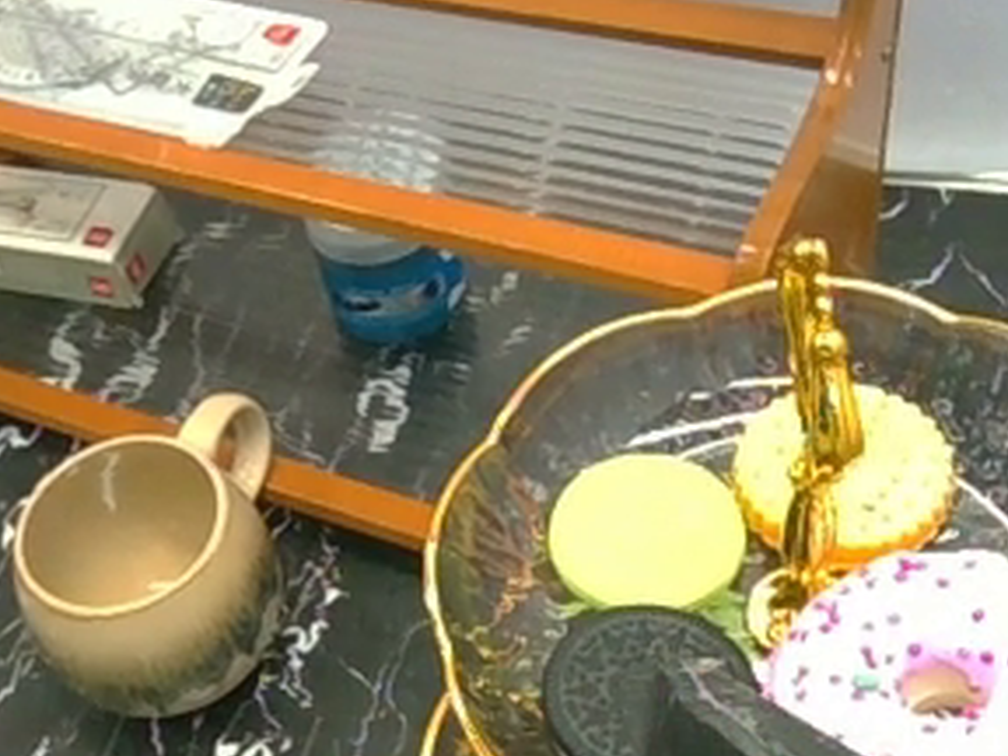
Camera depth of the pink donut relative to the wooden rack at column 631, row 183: closer.
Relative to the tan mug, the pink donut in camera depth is closer.
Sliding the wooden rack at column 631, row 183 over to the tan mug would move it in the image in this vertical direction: down.
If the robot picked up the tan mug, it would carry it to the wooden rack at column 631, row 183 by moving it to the right in the frame.
